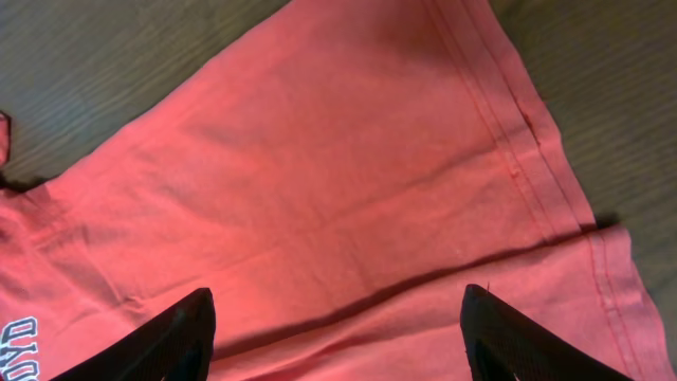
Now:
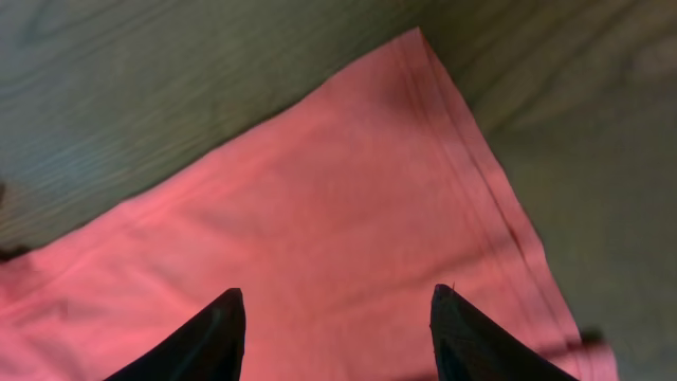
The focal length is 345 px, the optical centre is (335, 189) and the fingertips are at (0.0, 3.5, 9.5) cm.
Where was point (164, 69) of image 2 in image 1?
out of view
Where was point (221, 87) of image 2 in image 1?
out of view
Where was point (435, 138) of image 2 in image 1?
[444, 24]
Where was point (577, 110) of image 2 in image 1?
out of view
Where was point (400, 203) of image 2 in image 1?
[408, 99]
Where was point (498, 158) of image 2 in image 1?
[512, 38]
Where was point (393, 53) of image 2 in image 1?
out of view
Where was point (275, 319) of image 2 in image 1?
[286, 226]
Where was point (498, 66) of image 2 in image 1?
out of view
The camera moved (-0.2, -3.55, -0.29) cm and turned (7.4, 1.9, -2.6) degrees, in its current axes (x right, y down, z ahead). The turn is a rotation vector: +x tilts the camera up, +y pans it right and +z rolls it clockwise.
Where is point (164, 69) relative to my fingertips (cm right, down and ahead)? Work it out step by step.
Match in image 1: out of view, so can't triangulate
Depth by eye ≈ 27.3 cm
Right of the camera ≈ -13.7 cm
Down from the camera ≈ -9.6 cm
Offset = (right, down, depth) - fingertips = (-13.7, -9.6, 27.3) - (0.0, 3.5, 9.5) = (-13.7, -13.1, 17.8) cm
If I closed now, would that point be between the fingertips? no
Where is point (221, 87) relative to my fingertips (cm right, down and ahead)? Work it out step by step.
Match in image 1: out of view, so can't triangulate
Depth by eye ≈ 25.9 cm
Right of the camera = (x - centre x) × depth / focal length = (221 - 335) × 25.9 / 345 = -8.6 cm
Down from the camera = (y - centre y) × depth / focal length = (87 - 189) × 25.9 / 345 = -7.7 cm
Offset = (right, down, depth) - fingertips = (-8.6, -7.7, 25.9) - (0.0, 3.5, 9.5) = (-8.6, -11.2, 16.4) cm
If I closed now, would that point be between the fingertips? no
